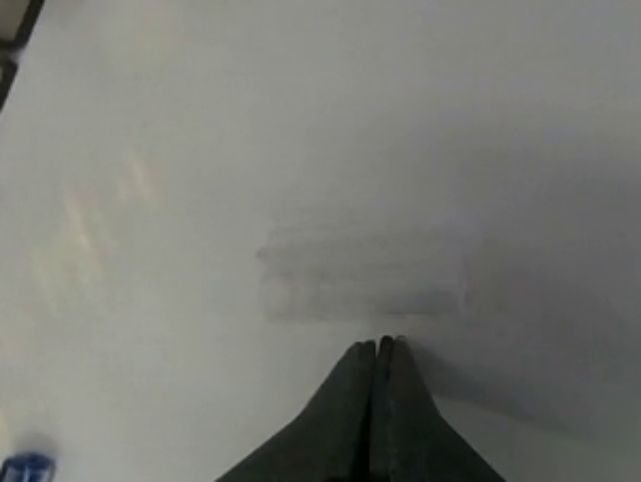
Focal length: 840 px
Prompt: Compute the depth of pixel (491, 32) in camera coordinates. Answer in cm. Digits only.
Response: 14.1

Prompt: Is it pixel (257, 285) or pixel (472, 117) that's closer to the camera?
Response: pixel (472, 117)

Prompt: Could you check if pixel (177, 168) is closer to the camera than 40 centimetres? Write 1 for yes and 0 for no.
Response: 1

